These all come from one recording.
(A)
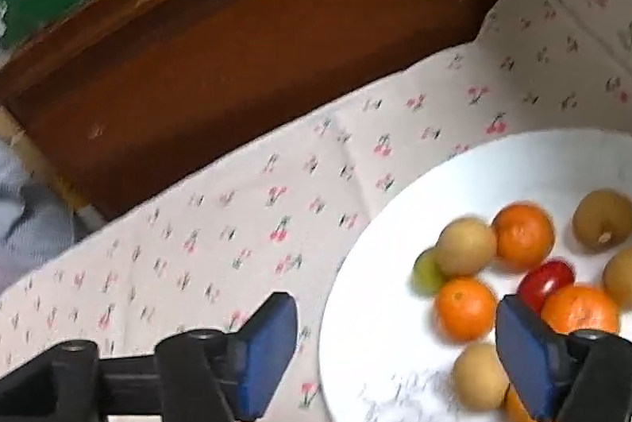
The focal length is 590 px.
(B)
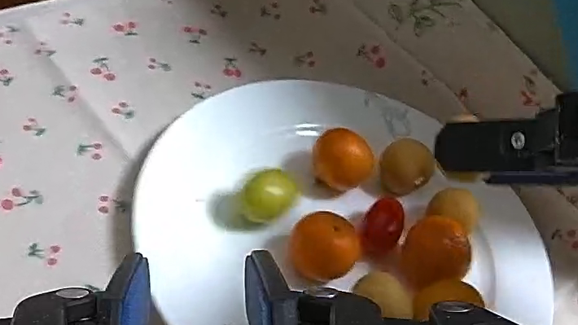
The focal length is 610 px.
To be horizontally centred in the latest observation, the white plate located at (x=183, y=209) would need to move right.
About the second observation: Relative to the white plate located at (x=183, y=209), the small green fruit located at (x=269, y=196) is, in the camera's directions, 36 mm right, 6 mm up and 4 mm back.
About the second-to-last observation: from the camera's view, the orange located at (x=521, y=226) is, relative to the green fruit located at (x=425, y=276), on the right.
